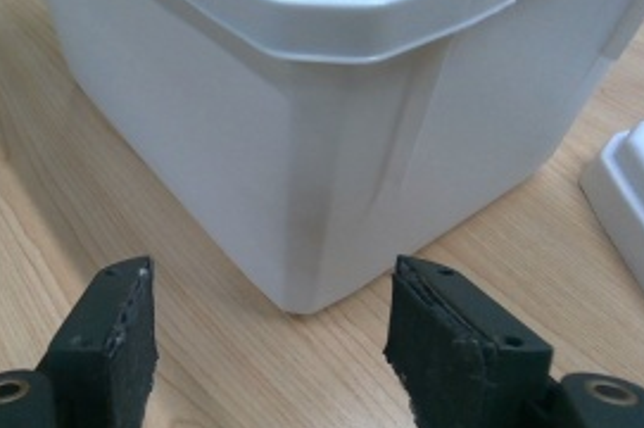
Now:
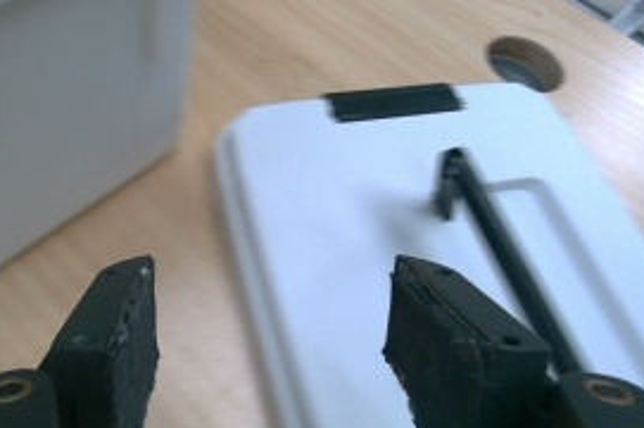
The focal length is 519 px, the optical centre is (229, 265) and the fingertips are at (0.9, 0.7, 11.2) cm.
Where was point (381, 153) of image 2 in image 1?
out of view
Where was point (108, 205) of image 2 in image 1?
[481, 218]
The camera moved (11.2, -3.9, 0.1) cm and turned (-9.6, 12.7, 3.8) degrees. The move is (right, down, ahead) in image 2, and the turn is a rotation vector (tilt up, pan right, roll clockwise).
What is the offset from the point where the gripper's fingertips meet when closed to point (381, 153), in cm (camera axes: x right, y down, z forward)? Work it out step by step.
Same point in image 1: out of view, so can't triangulate
Depth by eye ≈ 23.4 cm
Right of the camera = (x - centre x) · depth / focal length = (381 - 229) · 23.4 / 519 = 6.9 cm
Down from the camera = (y - centre y) · depth / focal length = (153 - 265) · 23.4 / 519 = -5.0 cm
Offset = (right, down, depth) - fingertips = (6.9, -5.0, 23.4) - (0.9, 0.7, 11.2) = (6.0, -5.7, 12.2) cm
Between the fingers? no
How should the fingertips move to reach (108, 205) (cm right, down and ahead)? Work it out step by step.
Same point in image 1: (481, 218)
Lens distortion: small
With the camera's turn undone = (481, 218) rotated by (9.6, -12.7, -3.8) degrees = (350, 123)
Parallax in x = 350 - 108 = 242 px
Pixels from centre = 350 - 229 = 121 px
Depth = (focal length · move right - pixels from centre · move ahead) / parallax = (519 · 11.2 - 121 · 0.1) / 242 = (5812.8 - 12.1) / 242 = 5800.7 / 242 = 24.0 cm
Right of the camera = (x - centre x) · depth / focal length = (108 - 229) · 24.0 / 519 = -5.6 cm
Down from the camera = (y - centre y) · depth / focal length = (205 - 265) · 24.0 / 519 = -2.8 cm
Offset = (right, down, depth) - fingertips = (-5.6, -2.8, 24.0) - (0.9, 0.7, 11.2) = (-6.5, -3.5, 12.8) cm
Between the fingers? no
